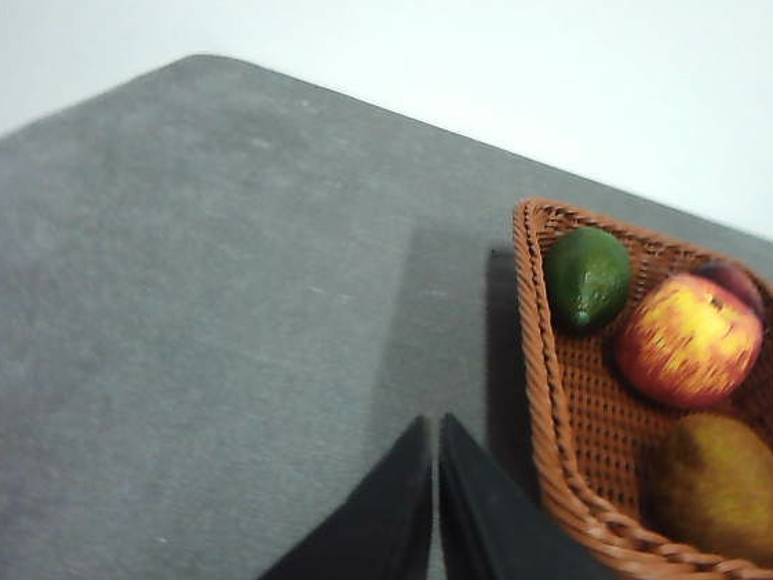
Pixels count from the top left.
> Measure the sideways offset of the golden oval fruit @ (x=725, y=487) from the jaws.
right 11.7 cm
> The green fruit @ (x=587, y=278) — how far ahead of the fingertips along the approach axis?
24.8 cm
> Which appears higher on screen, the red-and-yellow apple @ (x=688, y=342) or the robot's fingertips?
the red-and-yellow apple @ (x=688, y=342)
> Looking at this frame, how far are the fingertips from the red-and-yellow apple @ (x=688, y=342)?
24.4 cm
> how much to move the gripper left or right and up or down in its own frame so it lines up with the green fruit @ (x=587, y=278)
right 9.0 cm and down 5.8 cm
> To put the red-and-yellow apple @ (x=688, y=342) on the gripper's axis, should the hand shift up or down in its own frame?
down
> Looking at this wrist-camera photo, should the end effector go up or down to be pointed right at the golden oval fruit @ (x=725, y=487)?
down
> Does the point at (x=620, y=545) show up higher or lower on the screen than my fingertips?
lower
